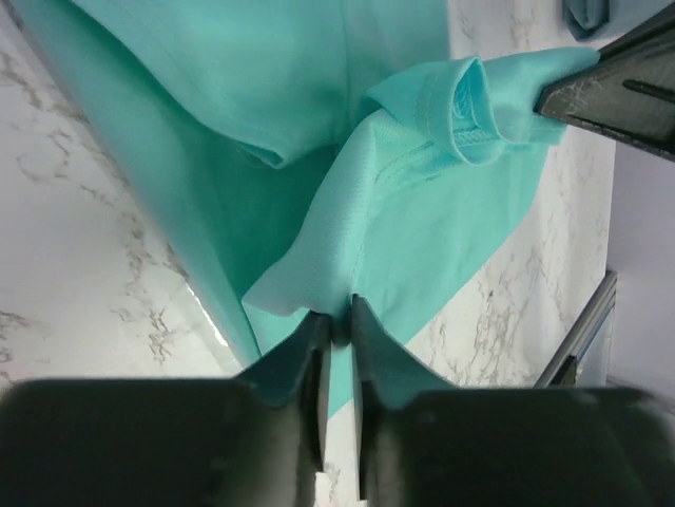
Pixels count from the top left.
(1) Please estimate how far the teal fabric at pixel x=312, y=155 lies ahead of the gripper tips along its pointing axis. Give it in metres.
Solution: Approximately 0.091 metres
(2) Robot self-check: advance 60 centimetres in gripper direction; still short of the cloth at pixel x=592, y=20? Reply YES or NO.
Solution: NO
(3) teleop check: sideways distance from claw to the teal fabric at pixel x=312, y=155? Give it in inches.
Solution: Left: 0.5 inches
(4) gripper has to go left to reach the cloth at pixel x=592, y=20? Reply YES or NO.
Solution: NO
